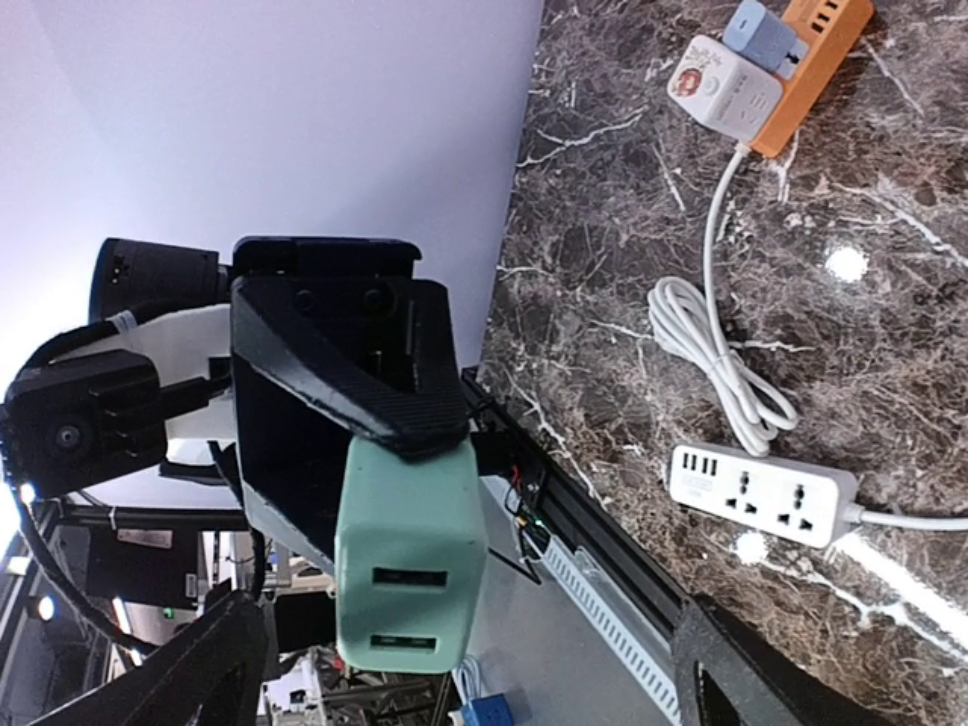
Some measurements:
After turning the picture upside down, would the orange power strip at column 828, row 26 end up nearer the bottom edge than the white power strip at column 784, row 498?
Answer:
yes
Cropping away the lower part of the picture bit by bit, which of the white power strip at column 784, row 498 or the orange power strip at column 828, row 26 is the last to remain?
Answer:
the orange power strip
